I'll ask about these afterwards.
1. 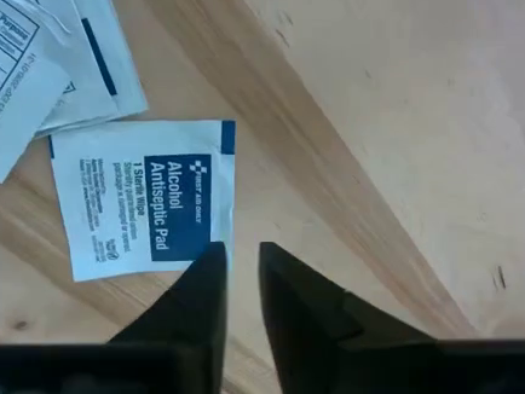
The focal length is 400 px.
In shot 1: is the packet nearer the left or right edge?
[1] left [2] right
1
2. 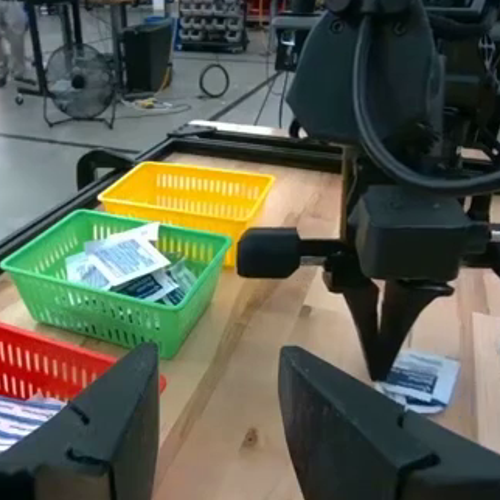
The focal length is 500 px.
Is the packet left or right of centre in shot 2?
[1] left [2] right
2
